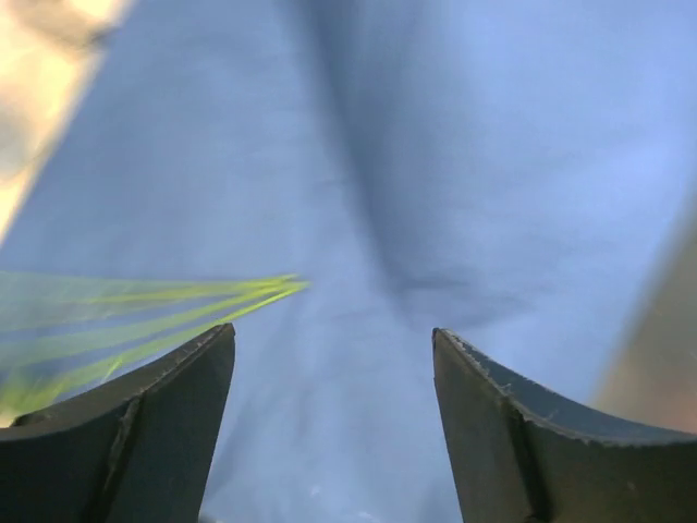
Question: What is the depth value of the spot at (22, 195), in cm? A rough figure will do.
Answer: 39

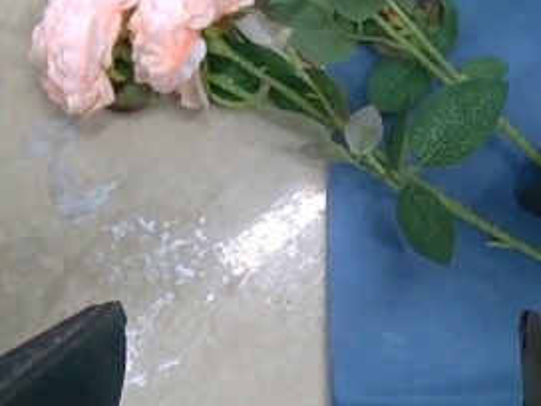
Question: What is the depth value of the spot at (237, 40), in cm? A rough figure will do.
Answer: 40

